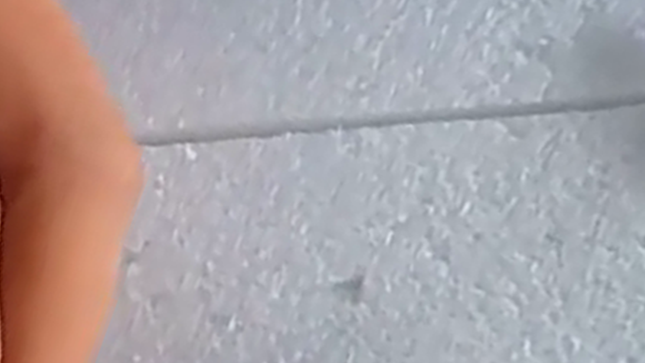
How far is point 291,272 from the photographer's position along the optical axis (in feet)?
0.57

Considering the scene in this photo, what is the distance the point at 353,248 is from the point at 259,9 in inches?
1.71

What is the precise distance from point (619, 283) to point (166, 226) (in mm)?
72

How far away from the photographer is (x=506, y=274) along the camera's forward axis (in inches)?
7.00

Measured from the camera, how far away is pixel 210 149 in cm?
17.8

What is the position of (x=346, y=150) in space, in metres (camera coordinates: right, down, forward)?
(0.004, -0.005, 0.180)

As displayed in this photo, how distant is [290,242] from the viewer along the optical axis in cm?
17.5

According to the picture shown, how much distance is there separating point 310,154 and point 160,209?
0.03m

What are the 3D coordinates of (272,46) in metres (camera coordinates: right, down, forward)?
(-0.008, -0.022, 0.183)

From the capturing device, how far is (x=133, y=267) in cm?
17.2

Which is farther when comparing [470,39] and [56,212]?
[470,39]

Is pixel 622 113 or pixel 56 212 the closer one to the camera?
pixel 56 212

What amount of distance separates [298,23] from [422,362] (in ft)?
0.19

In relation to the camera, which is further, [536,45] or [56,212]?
[536,45]

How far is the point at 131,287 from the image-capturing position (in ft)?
0.56

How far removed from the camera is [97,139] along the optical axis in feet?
0.43

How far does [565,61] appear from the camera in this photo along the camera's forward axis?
18.7cm

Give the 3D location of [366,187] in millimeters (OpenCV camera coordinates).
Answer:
(7, 1, 179)

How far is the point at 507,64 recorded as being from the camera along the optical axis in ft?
0.61

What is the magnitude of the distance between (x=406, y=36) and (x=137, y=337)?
0.07m

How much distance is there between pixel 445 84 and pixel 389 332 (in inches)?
1.64
